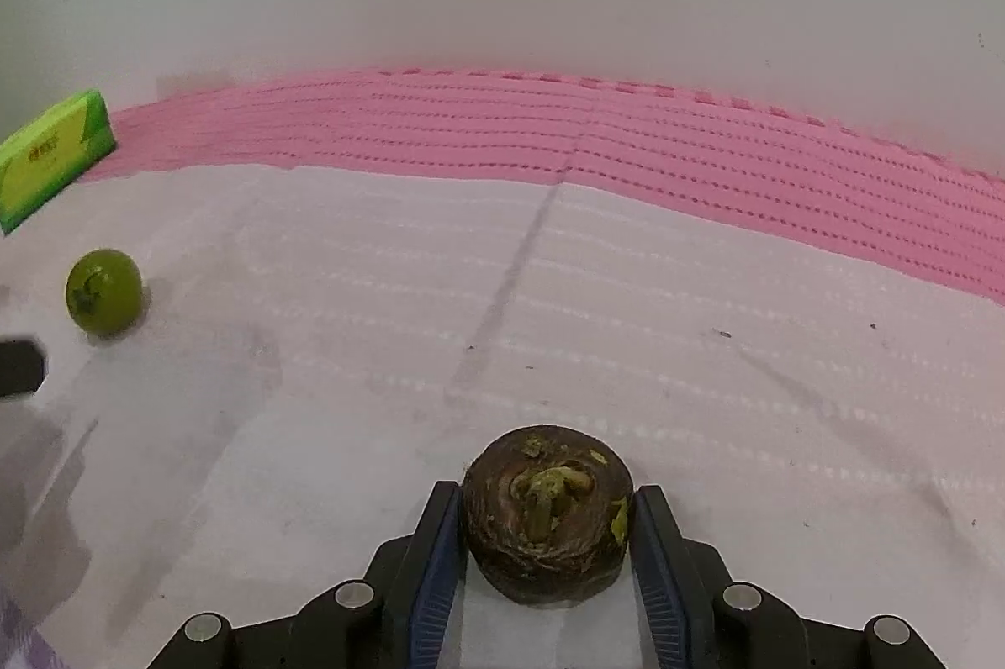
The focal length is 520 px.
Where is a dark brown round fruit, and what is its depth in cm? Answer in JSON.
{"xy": [545, 493], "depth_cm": 10.6}
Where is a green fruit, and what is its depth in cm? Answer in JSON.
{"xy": [102, 285], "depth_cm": 14.8}
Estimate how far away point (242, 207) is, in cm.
22.2
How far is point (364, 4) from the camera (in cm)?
30.0
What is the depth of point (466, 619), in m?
0.109
